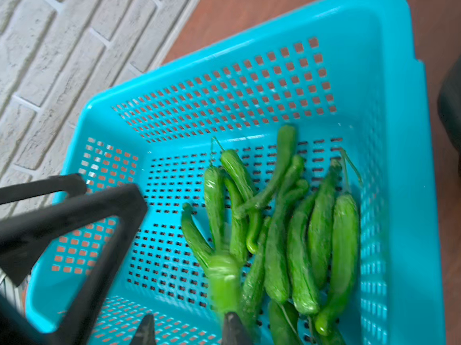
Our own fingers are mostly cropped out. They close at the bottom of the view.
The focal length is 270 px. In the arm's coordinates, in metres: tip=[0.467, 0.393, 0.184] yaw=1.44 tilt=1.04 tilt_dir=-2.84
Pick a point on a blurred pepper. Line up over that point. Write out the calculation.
Blurred pepper: at (220, 277)
Where the gripper would land: (307, 322)
Error right in the picture ≈ -0.063 m
Error up in the picture ≈ 0.032 m
Picture right, in the arm's axes = (cos(yaw), sin(yaw)) = (cos(1.44), sin(1.44)) = (0.130, 0.991)
Picture up, in the arm's axes = (-sin(yaw), cos(yaw)) = (-0.991, 0.130)
Move = error right · picture right + error up · picture up = -0.063 · (0.130, 0.991) + 0.032 · (-0.991, 0.130) = (-0.040, -0.058) m
New position = tip + move = (0.467, 0.393) + (-0.040, -0.058) = (0.427, 0.335) m
Length of the move = √((-0.040)² + (-0.058)²) = 0.070 m
Lined up before the move (within 0.02 m)? 0.070 ≥ 0.02, so no
